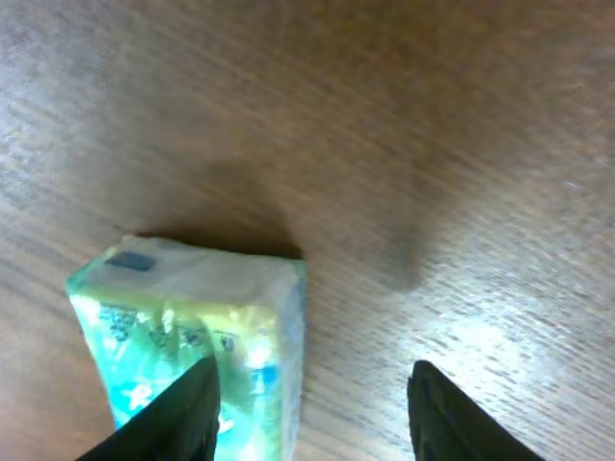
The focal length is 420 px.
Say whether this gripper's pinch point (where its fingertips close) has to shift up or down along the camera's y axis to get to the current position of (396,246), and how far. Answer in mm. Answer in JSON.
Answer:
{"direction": "up", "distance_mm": 31}

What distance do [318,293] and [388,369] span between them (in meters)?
0.032

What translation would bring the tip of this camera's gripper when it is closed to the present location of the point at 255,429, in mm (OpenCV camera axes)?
(-13, 14, 5)

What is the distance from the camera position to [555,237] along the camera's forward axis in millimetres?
92

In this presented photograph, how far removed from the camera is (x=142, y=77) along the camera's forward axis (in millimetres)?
93

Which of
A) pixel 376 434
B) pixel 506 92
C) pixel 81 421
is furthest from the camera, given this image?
pixel 81 421

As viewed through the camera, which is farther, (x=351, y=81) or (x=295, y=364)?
(x=295, y=364)

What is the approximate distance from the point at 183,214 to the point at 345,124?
0.048 m

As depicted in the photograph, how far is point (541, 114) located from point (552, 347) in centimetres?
6.1

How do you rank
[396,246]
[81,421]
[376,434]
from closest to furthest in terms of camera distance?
[396,246] → [376,434] → [81,421]

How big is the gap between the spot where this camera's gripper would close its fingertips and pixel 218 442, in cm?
3.1

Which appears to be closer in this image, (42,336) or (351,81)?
(351,81)

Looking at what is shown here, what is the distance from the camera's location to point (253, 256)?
107 millimetres

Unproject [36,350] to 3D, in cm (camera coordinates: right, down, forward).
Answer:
(-9.8, 4.3, 15.0)

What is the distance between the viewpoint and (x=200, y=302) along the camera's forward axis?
0.091 metres

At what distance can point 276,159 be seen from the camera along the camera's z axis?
0.096 metres

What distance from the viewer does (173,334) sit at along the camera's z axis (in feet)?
0.305

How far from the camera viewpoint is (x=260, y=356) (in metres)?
0.092

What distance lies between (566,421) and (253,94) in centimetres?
12.4

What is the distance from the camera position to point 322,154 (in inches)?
3.68

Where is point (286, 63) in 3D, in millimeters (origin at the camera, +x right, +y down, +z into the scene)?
(-4, -35, 86)

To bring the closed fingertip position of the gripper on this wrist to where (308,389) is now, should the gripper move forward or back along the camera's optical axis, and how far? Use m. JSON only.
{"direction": "forward", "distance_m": 0.037}

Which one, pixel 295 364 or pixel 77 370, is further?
pixel 77 370

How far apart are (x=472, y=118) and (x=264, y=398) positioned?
0.252 ft

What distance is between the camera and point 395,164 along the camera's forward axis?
0.300ft

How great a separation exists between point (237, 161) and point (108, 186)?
0.123 ft

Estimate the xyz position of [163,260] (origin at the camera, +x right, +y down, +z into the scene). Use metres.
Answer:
(-0.036, 0.008, 0.104)
